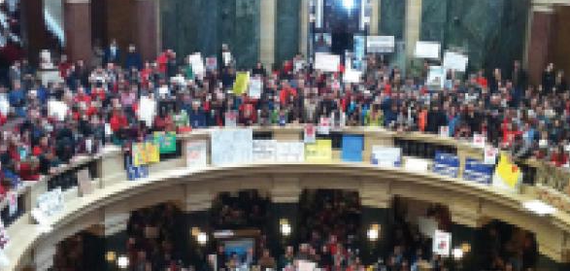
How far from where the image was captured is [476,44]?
35.4 m

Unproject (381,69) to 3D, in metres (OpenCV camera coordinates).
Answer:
(3.84, -2.64, 34.09)

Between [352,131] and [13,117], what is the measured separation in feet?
40.4

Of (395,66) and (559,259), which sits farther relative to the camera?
(395,66)

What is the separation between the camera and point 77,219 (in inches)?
1063

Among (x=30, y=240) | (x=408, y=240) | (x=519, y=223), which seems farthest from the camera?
(x=408, y=240)

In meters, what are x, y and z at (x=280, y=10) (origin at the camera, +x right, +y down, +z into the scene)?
(-0.21, -5.50, 37.42)

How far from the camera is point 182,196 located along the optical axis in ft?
103

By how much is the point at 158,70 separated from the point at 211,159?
4039 mm

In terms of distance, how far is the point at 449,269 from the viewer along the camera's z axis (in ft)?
104

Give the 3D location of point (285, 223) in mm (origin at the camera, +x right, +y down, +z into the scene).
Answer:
(38, 3472, 33495)

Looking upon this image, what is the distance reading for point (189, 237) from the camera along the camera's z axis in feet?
105

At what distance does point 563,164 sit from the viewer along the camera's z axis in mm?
26647

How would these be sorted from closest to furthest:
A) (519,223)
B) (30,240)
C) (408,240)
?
(30,240)
(519,223)
(408,240)

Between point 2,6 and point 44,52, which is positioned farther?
point 2,6

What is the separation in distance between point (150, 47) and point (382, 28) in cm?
1007

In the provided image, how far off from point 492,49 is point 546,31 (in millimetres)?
2200

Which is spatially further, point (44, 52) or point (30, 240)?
point (44, 52)

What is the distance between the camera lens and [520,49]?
35.4 m

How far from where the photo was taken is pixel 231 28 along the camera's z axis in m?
36.5

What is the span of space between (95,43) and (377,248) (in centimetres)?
1545

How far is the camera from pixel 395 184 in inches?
1274

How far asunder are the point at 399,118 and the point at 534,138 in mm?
5104
